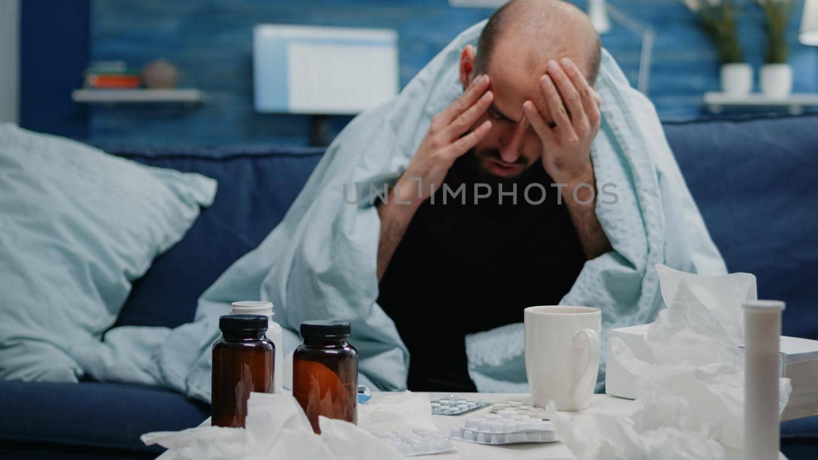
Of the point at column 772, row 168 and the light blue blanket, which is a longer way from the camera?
point at column 772, row 168
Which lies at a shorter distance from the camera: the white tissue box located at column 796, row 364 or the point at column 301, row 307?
white tissue box located at column 796, row 364
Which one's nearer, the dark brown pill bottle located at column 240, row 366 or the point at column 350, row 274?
dark brown pill bottle located at column 240, row 366
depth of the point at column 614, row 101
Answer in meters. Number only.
1.97
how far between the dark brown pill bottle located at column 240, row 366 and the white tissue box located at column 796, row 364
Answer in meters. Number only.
0.57
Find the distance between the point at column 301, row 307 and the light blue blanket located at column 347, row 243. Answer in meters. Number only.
0.11
